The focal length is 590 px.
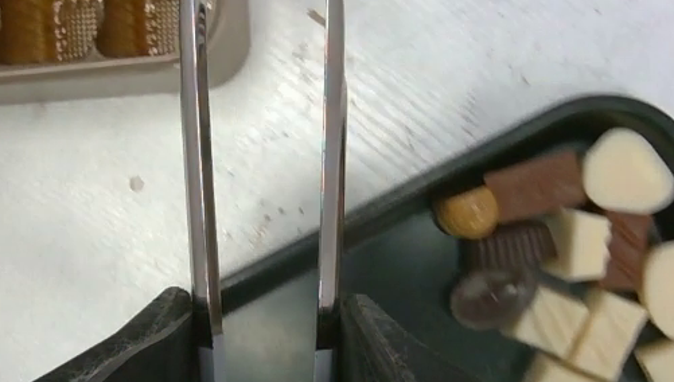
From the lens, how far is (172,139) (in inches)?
10.31

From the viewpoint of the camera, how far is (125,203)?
26.3cm

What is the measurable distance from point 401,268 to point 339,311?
0.449ft

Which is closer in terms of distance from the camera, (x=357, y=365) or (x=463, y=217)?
(x=357, y=365)

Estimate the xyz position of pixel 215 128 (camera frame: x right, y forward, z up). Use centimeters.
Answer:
(-5.5, 26.1, 2.8)

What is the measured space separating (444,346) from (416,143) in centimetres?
9.1

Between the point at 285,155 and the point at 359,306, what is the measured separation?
143 millimetres

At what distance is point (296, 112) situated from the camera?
0.857 ft

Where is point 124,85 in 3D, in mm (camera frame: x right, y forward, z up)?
(-89, 240, 44)

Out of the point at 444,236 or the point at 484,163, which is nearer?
the point at 484,163

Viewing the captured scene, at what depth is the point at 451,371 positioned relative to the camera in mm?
92

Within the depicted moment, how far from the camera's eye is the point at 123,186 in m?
0.26

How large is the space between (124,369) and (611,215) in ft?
0.70

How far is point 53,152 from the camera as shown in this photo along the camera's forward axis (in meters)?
0.26

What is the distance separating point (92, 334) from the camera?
26.4 cm

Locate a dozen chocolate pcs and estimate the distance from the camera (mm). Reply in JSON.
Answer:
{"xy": [585, 275], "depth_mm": 239}

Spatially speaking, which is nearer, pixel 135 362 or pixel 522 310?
pixel 135 362

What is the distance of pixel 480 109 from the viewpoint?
0.26m
